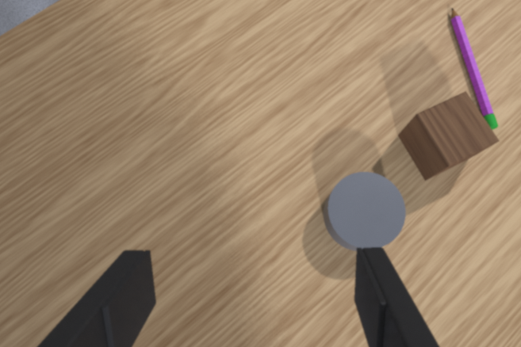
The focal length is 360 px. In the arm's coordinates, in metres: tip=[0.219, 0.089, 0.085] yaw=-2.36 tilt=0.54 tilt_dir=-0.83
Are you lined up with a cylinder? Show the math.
Cylinder: pixel (364, 211)
Going straight down, the gripper lands at: (267, 273)
Error right in the picture ≈ 0.075 m
Error up in the picture ≈ 0.045 m
Picture right, in the arm's axes = (cos(yaw), sin(yaw)) = (cos(-2.36), sin(-2.36)) = (-0.710, -0.704)
Picture up, in the arm's axes = (-sin(yaw), cos(yaw)) = (0.704, -0.710)
Move = error right · picture right + error up · picture up = 0.075 · (-0.710, -0.704) + 0.045 · (0.704, -0.710) = (-0.022, -0.085) m
Target = tip + move = (0.219, 0.089) + (-0.022, -0.085) = (0.197, 0.004) m
Distance to move = √((-0.022)² + (-0.085)²) = 0.088 m
Lined up (within 0.02 m)? 0.088 ≥ 0.02, so no
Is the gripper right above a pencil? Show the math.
Pencil: pixel (473, 70)
Going straight down, the gripper lands at: (267, 273)
Error right in the picture ≈ 0.193 m
Error up in the picture ≈ 0.180 m
Picture right, in the arm's axes = (cos(yaw), sin(yaw)) = (cos(-2.36), sin(-2.36)) = (-0.710, -0.704)
Picture up, in the arm's axes = (-sin(yaw), cos(yaw)) = (0.704, -0.710)
Move = error right · picture right + error up · picture up = 0.193 · (-0.710, -0.704) + 0.180 · (0.704, -0.710) = (-0.010, -0.264) m
Target = tip + move = (0.219, 0.089) + (-0.010, -0.264) = (0.209, -0.175) m
Distance to move = √((-0.010)² + (-0.264)²) = 0.264 m
Lined up (within 0.02 m)? 0.264 ≥ 0.02, so no
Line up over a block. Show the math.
Block: pixel (446, 135)
Going straight down, the gripper lands at: (267, 273)
Error right in the picture ≈ 0.139 m
Error up in the picture ≈ 0.100 m
Picture right, in the arm's axes = (cos(yaw), sin(yaw)) = (cos(-2.36), sin(-2.36)) = (-0.710, -0.704)
Picture up, in the arm's axes = (-sin(yaw), cos(yaw)) = (0.704, -0.710)
Move = error right · picture right + error up · picture up = 0.139 · (-0.710, -0.704) + 0.100 · (0.704, -0.710) = (-0.028, -0.169) m
Target = tip + move = (0.219, 0.089) + (-0.028, -0.169) = (0.191, -0.080) m
Distance to move = √((-0.028)² + (-0.169)²) = 0.171 m
Lined up before moving (within 0.02 m)? 0.171 ≥ 0.02, so no
